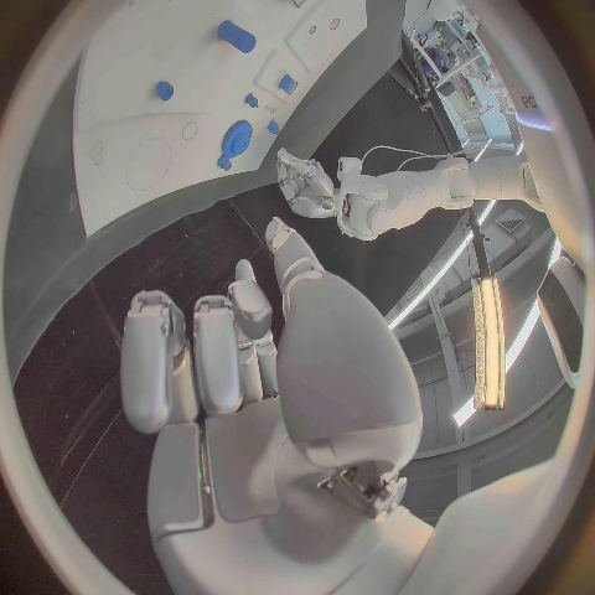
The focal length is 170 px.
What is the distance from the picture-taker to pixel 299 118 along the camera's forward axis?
338 mm

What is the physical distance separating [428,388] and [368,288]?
94.17 inches

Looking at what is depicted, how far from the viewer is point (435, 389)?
202.7 centimetres

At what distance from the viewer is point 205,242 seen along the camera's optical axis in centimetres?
80.4

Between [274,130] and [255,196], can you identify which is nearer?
[274,130]

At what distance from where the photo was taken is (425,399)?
2.104 meters

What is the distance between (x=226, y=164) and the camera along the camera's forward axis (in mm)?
251

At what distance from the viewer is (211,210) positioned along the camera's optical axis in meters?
0.874

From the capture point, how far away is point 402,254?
3.519 feet

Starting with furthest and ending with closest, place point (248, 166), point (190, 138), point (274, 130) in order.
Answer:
point (248, 166)
point (274, 130)
point (190, 138)

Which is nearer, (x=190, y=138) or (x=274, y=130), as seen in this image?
(x=190, y=138)

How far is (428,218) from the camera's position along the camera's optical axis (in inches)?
36.90

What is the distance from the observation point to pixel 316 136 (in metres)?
0.536

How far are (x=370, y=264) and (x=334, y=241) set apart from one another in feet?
1.008

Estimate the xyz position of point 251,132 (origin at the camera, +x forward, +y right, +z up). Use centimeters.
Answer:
(23.7, -7.4, 23.6)

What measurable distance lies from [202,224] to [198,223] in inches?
0.87

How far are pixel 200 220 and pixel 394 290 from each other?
142.0 cm

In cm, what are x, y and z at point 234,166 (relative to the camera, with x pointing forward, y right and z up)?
(31.2, -12.6, 22.9)

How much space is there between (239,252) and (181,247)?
0.337 meters

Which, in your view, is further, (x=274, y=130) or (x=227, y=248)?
(x=227, y=248)

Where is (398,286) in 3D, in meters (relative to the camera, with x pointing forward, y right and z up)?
(1.180, 0.849, 0.065)

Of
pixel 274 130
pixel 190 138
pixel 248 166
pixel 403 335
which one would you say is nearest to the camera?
pixel 190 138

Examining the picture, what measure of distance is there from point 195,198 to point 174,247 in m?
0.550
